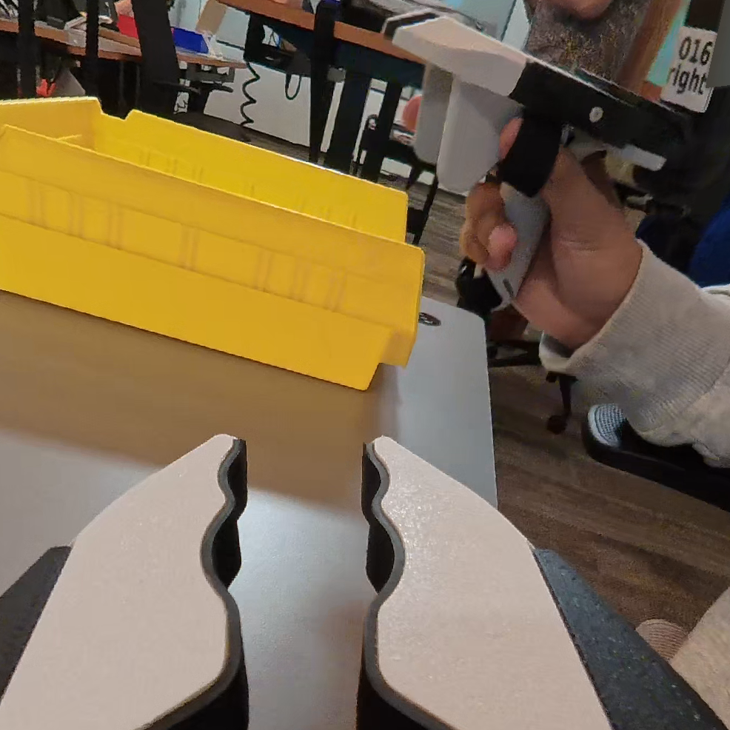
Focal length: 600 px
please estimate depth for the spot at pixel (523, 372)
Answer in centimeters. 284.7
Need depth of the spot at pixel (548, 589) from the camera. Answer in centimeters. 8.3
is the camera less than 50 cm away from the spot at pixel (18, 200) Yep
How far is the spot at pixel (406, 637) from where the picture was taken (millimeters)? 73
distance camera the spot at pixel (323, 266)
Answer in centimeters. 37.7
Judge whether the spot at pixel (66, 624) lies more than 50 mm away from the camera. Yep
